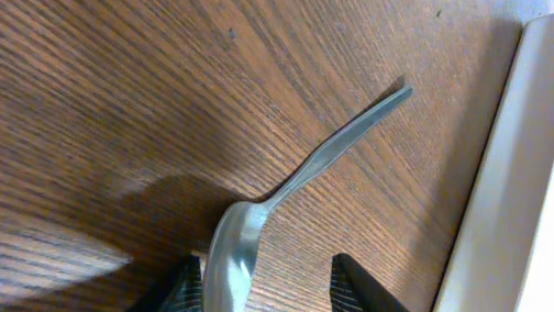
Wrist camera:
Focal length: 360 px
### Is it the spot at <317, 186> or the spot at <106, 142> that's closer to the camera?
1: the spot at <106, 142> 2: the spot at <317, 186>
1: the spot at <106, 142>

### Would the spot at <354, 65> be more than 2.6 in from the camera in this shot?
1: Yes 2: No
1: Yes

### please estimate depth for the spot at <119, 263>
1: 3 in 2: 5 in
1: 3 in

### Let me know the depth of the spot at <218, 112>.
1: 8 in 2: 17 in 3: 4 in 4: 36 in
3: 4 in

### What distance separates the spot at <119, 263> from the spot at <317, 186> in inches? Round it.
3 in

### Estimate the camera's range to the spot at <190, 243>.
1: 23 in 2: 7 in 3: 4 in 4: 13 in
3: 4 in

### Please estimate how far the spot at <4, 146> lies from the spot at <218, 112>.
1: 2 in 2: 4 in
1: 2 in

